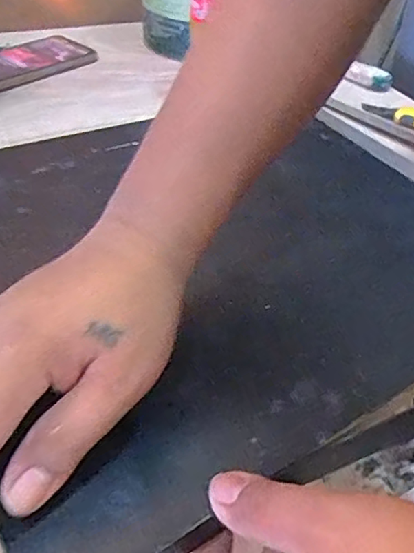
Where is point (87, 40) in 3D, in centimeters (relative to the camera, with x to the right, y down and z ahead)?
(-15.4, -30.5, 68.5)

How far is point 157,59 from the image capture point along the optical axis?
0.669 m

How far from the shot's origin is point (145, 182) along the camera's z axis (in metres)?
0.276

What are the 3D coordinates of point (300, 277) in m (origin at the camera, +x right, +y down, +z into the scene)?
(0.065, -0.001, 0.380)

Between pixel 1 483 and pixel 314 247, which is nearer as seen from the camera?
pixel 1 483

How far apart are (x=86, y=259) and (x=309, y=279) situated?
6.87 inches

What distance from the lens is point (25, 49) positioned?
2.108 feet

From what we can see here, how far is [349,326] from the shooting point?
35.4 centimetres

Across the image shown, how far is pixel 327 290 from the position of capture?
377 mm

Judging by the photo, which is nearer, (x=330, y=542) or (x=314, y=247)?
(x=330, y=542)

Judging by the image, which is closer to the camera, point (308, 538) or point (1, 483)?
point (308, 538)

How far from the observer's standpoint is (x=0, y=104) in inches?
22.08

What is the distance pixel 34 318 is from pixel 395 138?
1.451ft

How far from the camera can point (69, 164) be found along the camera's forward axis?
45.0 cm

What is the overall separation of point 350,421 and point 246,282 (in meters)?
0.109

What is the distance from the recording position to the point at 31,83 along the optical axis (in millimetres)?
598

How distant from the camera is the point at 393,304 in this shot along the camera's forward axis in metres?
0.375

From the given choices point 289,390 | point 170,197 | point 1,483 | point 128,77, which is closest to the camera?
point 1,483

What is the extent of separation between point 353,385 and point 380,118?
37.7 centimetres

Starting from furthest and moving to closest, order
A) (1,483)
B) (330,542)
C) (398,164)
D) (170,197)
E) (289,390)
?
(398,164) → (289,390) → (170,197) → (1,483) → (330,542)

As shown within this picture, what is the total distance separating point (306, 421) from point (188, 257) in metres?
0.104

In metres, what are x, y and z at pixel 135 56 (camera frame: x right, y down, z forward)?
(-0.091, -0.281, 0.677)

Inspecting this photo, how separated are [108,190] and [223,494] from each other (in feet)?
0.829
